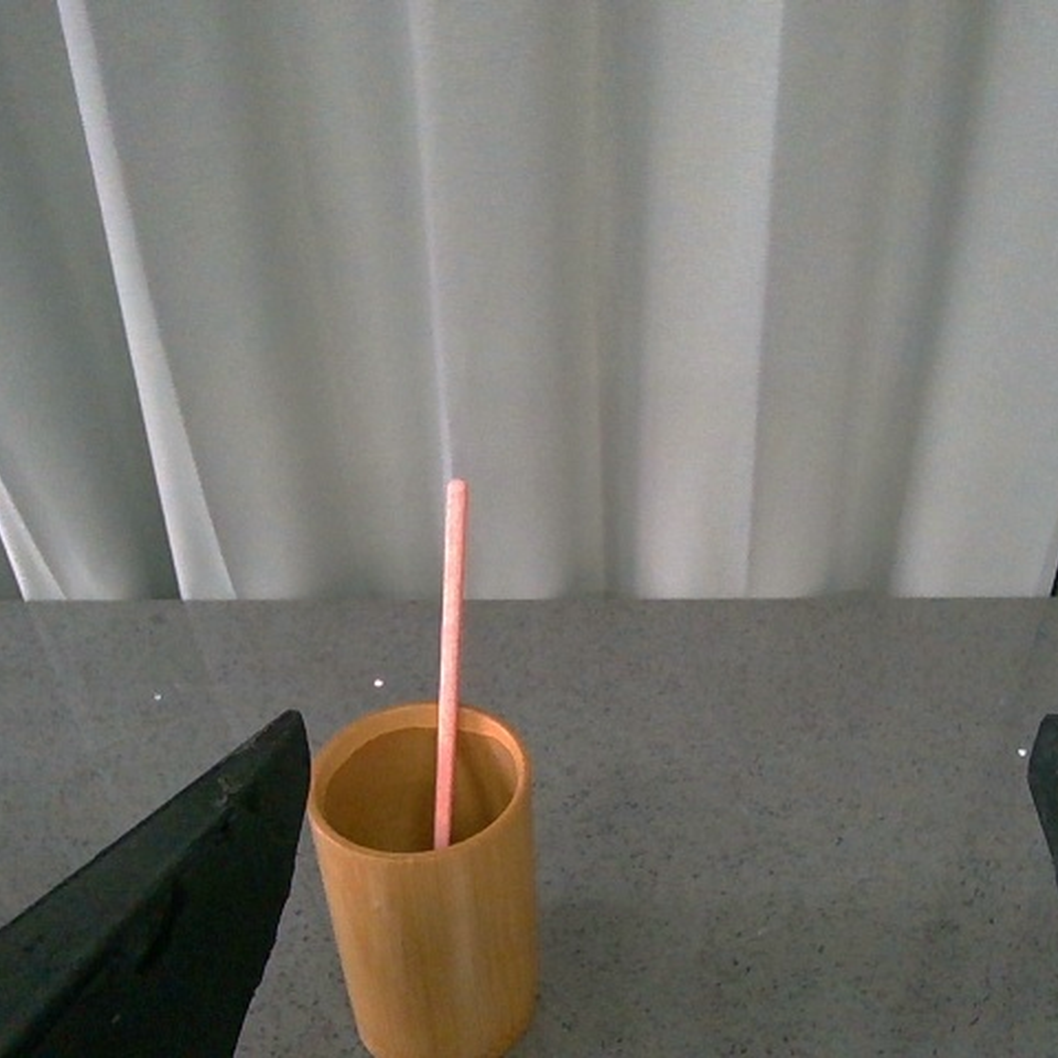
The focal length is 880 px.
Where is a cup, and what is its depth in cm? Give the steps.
Position in the image: (435, 924)
Edge pixels: (325, 885), (534, 876)
Size in the image = √((534 - 325)² + (885 - 876)²) = 209 px
Actual size ≈ 7.6 cm
Depth = focal length · actual size / size in the image = 880 · 7.6 / 209 = 32.0 cm
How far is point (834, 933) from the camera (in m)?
0.405
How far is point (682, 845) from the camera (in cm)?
45.0
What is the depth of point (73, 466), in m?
0.609
